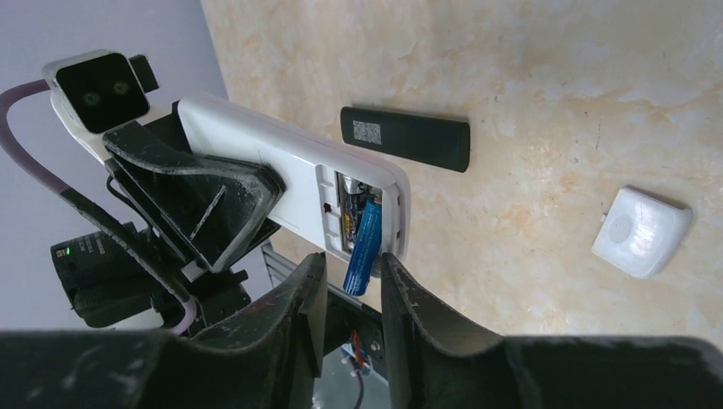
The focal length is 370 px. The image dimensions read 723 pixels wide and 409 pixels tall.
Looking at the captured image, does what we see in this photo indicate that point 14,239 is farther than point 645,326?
Yes

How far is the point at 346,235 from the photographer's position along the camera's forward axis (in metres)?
0.158

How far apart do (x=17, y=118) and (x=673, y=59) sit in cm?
75.9

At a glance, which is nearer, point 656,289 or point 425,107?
point 656,289

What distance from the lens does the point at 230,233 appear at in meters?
0.202

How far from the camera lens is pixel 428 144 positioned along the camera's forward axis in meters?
0.306

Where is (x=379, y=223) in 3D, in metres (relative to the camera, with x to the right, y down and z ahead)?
(0.007, 0.006, 0.141)

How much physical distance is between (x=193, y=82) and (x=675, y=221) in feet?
2.358

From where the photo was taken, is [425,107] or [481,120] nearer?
[481,120]

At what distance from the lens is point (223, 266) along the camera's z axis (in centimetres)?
20.4

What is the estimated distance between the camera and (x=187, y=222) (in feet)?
0.678

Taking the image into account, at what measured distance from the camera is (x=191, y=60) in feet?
2.191

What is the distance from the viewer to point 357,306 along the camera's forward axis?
538 mm

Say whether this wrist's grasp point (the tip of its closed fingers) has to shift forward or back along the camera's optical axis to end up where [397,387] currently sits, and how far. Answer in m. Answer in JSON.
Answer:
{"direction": "back", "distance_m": 0.066}

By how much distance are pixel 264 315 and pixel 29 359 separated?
2.04 inches

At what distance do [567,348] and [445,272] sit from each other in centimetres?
33.9

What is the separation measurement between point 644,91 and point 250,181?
0.668 feet

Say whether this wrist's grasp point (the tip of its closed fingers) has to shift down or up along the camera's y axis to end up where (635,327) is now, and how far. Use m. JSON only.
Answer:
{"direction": "down", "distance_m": 0.057}

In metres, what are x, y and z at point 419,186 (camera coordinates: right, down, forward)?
(0.055, -0.020, 0.348)

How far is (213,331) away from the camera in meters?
0.071

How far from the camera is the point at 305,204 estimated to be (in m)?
0.160

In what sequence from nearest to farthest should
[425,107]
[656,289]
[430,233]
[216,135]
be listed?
[216,135]
[656,289]
[425,107]
[430,233]

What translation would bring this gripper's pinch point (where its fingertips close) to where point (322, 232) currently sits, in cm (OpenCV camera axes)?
(-1.3, -0.9, 1.4)

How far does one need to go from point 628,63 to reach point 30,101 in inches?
28.95

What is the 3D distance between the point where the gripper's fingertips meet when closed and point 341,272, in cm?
40.6

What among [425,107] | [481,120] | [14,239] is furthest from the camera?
[14,239]

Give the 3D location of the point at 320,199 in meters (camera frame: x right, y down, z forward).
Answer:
(-0.017, -0.003, 0.152)
